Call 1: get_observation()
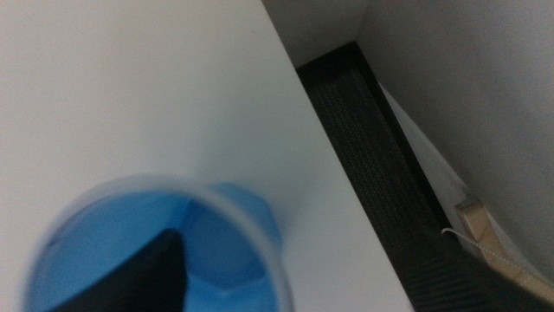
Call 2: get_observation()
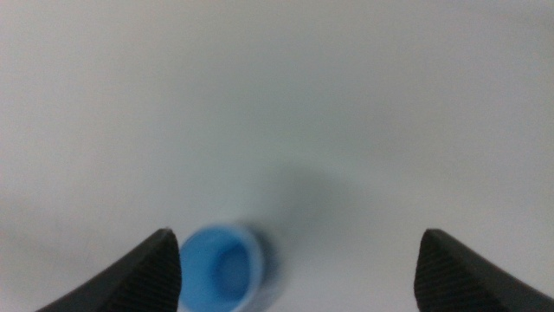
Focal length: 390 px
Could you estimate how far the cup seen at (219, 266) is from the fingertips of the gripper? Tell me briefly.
Approximately 247 millimetres.
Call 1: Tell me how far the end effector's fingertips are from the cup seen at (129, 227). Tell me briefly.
It's 98 millimetres.
